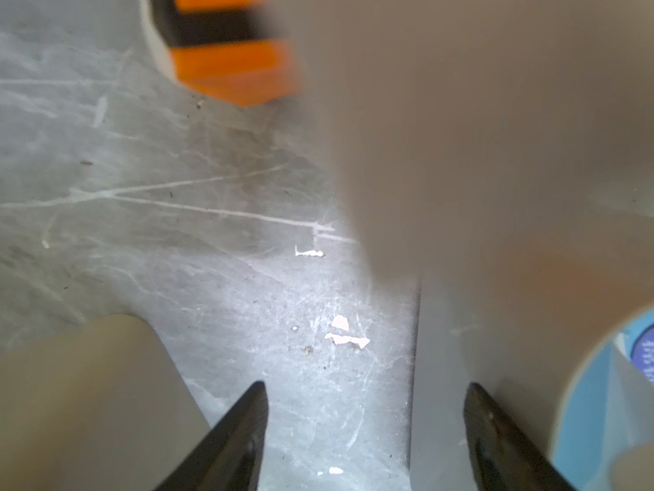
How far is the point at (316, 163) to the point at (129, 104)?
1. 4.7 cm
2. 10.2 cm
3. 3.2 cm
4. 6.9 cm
4. 6.9 cm
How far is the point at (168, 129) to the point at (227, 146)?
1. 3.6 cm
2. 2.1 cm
2. 2.1 cm
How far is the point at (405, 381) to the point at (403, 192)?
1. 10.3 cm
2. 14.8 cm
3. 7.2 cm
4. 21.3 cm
1. 10.3 cm
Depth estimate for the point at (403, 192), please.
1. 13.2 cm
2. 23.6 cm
1. 13.2 cm
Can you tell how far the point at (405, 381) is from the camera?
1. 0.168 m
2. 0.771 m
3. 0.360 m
1. 0.168 m
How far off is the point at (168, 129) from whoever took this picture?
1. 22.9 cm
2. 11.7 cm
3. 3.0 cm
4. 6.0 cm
2. 11.7 cm
